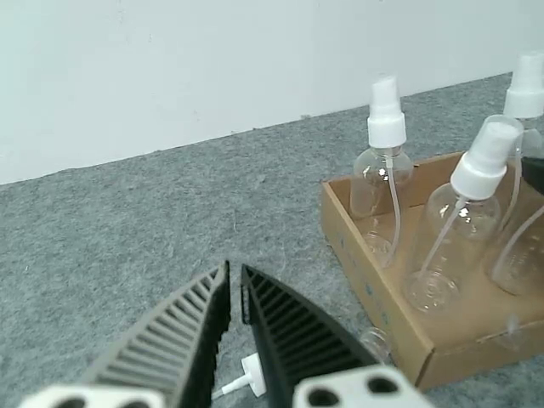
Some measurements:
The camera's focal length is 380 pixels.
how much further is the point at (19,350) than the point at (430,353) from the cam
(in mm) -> ~86 mm
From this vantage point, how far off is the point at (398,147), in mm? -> ~245 mm
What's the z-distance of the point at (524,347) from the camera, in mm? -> ~238 mm
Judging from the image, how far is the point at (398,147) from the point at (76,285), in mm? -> ~288 mm
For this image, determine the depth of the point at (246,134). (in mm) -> ~482 mm
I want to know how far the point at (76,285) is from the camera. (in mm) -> ~337 mm
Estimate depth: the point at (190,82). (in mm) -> ~437 mm
